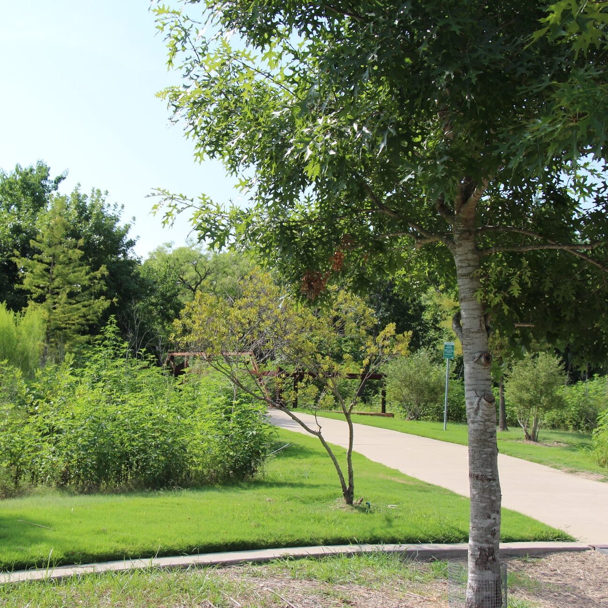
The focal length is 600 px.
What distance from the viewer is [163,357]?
96.2 ft

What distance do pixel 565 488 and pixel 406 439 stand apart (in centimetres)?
594

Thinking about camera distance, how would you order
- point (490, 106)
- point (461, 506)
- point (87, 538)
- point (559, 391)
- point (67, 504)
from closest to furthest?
point (490, 106) → point (87, 538) → point (67, 504) → point (461, 506) → point (559, 391)

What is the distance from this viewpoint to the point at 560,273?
4.74 meters

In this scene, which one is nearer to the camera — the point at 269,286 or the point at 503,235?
the point at 503,235

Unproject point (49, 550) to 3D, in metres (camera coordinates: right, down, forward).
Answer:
(-2.05, 1.98, 4.80)

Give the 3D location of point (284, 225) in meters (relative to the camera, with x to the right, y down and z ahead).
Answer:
(-0.16, -0.64, 4.92)

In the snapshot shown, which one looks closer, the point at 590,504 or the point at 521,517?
the point at 521,517

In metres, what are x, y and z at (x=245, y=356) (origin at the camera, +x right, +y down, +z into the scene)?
(-0.82, 0.73, 8.30)

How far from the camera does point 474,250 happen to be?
14.7ft

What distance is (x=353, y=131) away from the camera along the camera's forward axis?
151 inches

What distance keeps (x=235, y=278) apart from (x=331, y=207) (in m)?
30.1

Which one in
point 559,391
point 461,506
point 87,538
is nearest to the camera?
point 87,538

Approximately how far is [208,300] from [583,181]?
463 centimetres

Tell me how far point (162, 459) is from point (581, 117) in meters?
6.57

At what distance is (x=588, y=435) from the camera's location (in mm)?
20109

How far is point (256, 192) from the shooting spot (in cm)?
490

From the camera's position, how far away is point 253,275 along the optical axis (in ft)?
26.4

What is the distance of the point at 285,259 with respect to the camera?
16.8 feet

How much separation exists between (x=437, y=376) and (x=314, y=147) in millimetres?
20400

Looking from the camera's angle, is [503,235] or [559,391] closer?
[503,235]

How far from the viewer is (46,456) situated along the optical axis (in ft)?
24.5

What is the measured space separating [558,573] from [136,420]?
17.3ft
